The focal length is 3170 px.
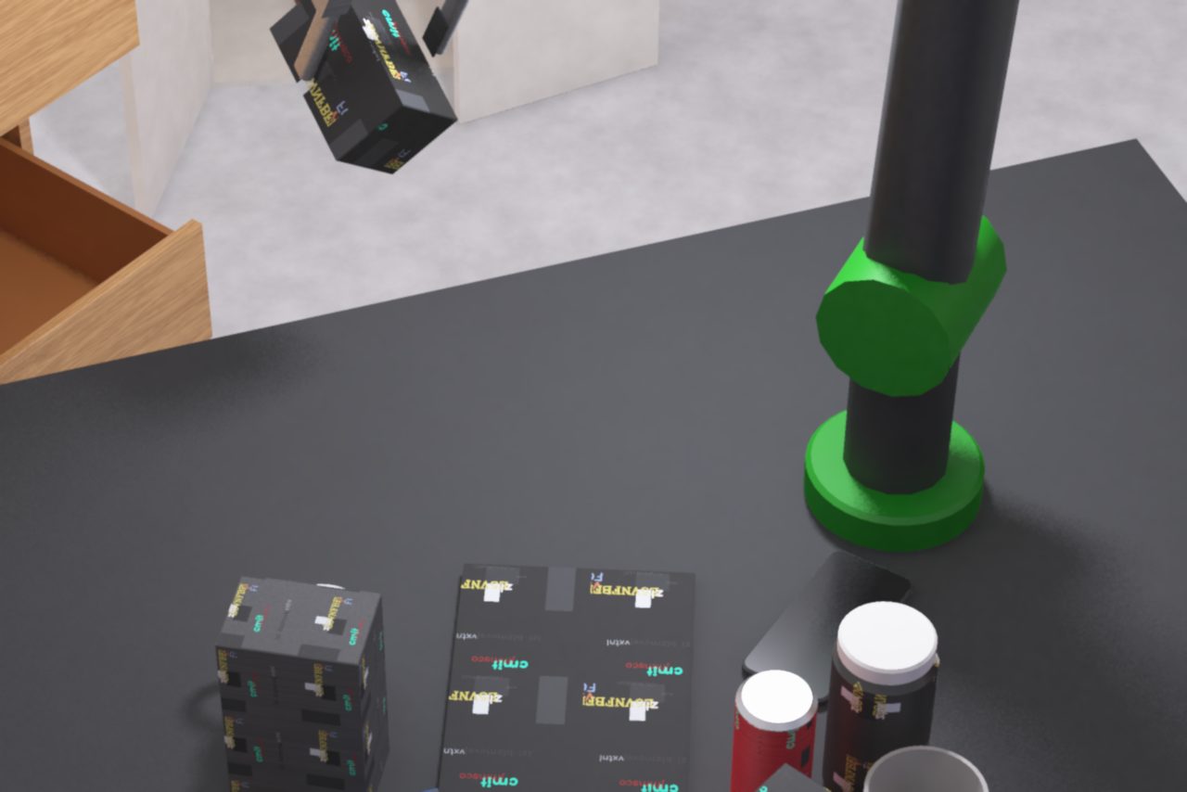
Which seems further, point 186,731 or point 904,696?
point 186,731

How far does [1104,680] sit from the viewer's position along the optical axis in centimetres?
224.0

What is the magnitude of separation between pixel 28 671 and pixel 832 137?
1.742m

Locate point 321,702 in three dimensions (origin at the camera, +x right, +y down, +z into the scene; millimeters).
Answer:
(-177, 199, 2062)

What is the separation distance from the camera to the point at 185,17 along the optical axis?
3665 mm

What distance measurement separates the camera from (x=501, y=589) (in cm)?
228.9

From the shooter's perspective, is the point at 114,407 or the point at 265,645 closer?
the point at 265,645

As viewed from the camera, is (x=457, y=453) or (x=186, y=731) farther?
(x=457, y=453)

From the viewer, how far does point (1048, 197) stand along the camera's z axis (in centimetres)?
264.9

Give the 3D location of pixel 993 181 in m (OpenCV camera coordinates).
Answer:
(0.336, -0.180, 2.664)

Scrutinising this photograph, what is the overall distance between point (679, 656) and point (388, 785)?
23.1 centimetres

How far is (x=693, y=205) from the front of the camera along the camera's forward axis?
3660mm

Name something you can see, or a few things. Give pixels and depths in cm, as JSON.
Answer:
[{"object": "box", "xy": [303, 688], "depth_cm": 205.7}]

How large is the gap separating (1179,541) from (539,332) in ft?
1.737

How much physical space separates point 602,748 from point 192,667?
0.301 metres

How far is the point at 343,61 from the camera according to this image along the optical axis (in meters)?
2.330

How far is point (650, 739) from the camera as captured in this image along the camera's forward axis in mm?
2182

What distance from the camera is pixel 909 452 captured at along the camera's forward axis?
7.547 feet
